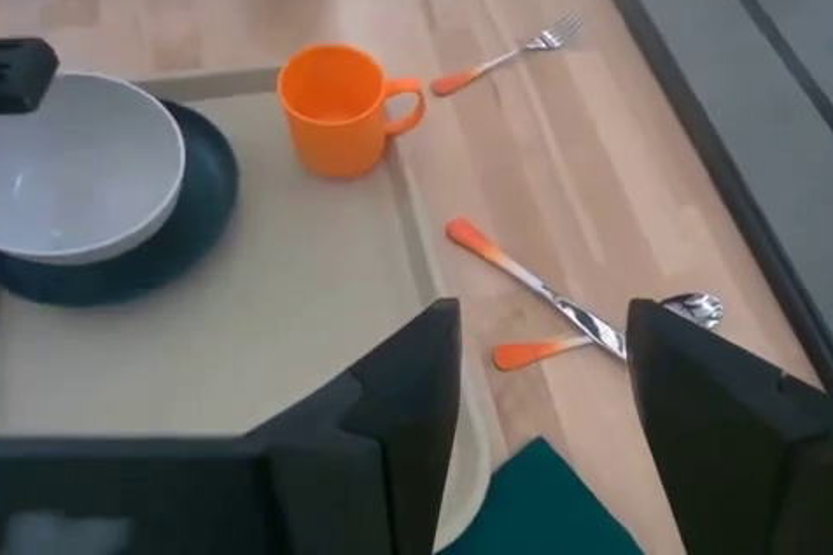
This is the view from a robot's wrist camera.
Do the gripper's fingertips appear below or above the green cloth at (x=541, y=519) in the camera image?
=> above
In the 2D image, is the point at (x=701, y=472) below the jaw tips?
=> yes
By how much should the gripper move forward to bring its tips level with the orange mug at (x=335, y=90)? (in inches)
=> ~16.7 inches
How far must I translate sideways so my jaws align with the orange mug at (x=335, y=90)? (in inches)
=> 5.8 inches left
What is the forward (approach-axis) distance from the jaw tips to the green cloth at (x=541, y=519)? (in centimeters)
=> ~21.7 centimeters
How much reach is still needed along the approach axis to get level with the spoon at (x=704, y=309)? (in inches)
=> ~14.1 inches
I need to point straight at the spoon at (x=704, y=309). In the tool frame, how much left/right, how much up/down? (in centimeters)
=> 18.5 centimeters right and 18.3 centimeters down
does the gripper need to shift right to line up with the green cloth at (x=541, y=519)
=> yes
